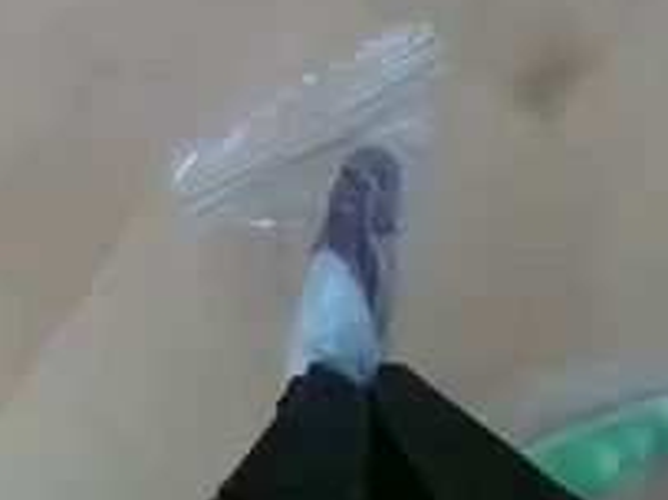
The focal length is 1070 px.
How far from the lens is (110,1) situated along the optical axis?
0.168 meters

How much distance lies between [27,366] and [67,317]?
0.011m

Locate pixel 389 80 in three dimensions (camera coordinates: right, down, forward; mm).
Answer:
(8, -27, 169)

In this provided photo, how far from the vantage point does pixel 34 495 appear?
0.588ft

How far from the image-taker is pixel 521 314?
174mm

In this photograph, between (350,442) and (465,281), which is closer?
(350,442)

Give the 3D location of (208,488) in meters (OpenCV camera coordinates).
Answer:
(-0.021, 0.040, 0.179)

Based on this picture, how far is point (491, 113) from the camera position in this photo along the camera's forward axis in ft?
0.557

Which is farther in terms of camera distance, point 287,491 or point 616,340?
point 616,340

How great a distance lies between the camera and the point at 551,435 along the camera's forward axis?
0.177 m

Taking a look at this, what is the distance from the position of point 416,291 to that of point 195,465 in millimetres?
47

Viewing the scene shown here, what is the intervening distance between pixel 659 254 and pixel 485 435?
94mm

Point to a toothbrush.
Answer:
(343, 258)

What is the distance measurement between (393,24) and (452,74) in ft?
0.040

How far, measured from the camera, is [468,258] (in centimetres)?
17.3

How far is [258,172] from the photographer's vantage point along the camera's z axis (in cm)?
17.1

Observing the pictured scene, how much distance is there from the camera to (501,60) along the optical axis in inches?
6.64
